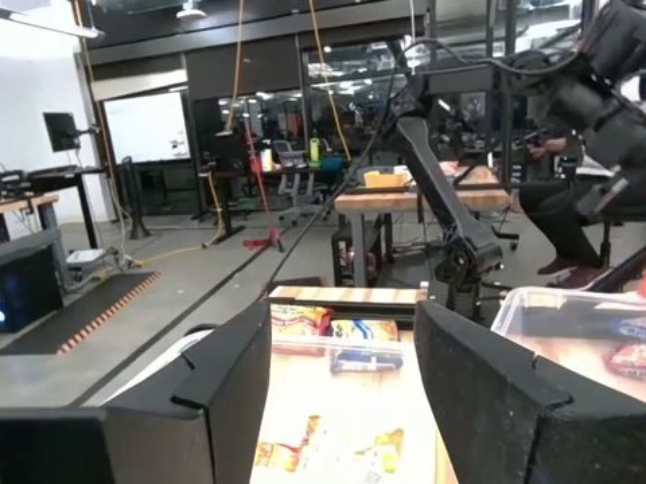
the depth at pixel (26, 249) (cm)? 316.1
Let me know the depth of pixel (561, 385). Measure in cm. 6.5
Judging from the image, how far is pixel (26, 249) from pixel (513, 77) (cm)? 359.7
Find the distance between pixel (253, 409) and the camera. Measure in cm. 8.4
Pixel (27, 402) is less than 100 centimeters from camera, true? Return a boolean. False
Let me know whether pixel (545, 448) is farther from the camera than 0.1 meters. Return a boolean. False
